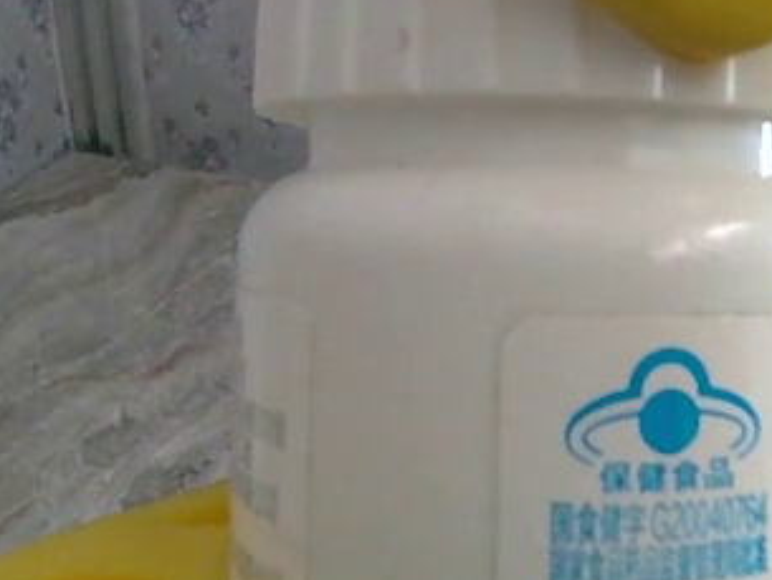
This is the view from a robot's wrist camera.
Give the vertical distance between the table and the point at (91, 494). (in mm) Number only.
0
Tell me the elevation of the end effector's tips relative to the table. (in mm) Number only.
242
